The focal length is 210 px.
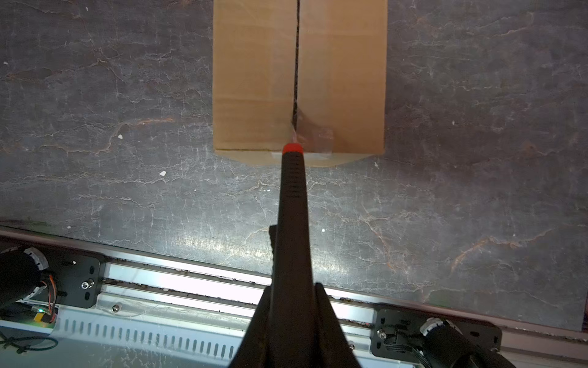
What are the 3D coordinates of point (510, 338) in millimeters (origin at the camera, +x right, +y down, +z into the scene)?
(351, 238, 329)

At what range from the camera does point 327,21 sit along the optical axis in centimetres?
15.1

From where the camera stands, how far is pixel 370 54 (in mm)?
155

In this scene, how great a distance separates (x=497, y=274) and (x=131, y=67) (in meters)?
0.64

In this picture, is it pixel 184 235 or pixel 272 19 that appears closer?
pixel 272 19

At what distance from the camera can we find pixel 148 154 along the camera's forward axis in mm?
308

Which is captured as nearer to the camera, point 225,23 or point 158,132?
point 225,23

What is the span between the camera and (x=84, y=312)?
11.92 inches

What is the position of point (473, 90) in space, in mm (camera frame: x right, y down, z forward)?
(290, -131, 328)

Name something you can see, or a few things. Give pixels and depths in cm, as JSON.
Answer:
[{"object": "grey stone-patterned tabletop", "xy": [127, 191], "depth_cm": 30.7}]

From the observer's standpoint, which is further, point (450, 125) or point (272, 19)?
point (450, 125)

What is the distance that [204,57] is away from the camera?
31.1 cm

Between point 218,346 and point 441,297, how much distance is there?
1.176ft

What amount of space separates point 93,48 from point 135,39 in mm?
62

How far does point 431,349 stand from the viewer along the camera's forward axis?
0.25m

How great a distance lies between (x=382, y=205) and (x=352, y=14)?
248 millimetres

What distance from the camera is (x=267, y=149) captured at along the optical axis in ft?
0.49

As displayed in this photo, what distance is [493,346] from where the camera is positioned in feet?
1.04
